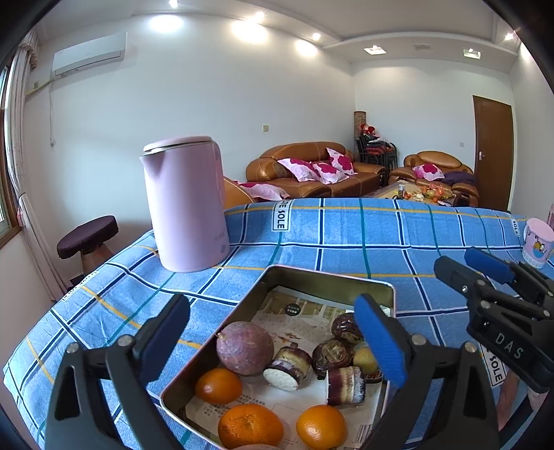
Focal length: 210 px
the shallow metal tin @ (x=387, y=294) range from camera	19.7 cm
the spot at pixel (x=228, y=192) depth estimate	107.7 cm
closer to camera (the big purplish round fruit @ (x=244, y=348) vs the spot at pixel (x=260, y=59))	the big purplish round fruit @ (x=244, y=348)
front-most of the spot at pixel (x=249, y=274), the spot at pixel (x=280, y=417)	the spot at pixel (x=280, y=417)
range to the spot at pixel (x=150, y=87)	146.1 cm
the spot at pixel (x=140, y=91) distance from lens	140.6 cm
